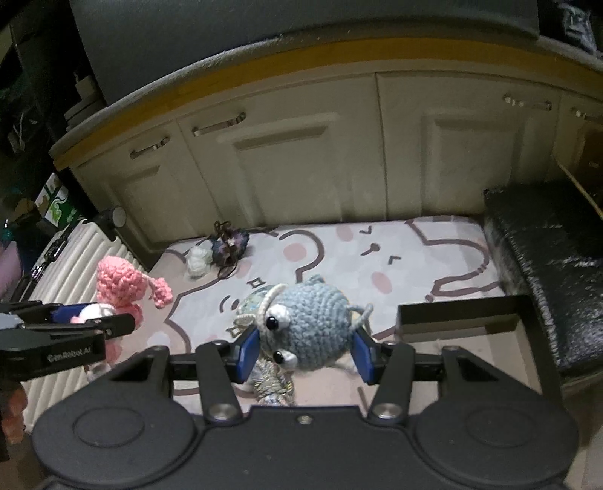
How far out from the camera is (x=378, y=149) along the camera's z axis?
441 millimetres

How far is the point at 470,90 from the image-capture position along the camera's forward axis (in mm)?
326

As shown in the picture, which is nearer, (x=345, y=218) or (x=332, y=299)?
(x=332, y=299)

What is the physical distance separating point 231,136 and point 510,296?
1.665 ft

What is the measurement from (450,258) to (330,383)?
0.294 meters

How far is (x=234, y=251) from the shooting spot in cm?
53.7

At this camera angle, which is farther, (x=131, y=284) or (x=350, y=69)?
(x=350, y=69)

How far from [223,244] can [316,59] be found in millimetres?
373

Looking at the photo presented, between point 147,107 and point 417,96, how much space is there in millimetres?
444

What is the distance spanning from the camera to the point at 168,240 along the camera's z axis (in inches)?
26.45

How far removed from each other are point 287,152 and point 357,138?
12.3 cm

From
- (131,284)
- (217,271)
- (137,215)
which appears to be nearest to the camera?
(131,284)

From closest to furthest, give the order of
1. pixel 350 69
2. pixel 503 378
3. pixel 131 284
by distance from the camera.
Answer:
pixel 503 378 < pixel 131 284 < pixel 350 69

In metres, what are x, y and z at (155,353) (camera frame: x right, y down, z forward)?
(-0.050, 0.030, 0.080)

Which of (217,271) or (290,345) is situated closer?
(290,345)

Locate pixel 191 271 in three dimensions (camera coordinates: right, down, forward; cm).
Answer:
(-23.4, 1.6, 53.5)

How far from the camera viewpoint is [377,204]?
52.6 cm

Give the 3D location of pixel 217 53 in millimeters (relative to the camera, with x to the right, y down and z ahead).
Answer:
(-130, -300, 306)

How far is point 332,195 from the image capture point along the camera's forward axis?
526 mm

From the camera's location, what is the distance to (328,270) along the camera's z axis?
19.21 inches

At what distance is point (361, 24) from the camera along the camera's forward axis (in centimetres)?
26.0

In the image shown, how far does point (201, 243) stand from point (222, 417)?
613 mm

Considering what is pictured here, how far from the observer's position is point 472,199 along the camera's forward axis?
0.480 meters
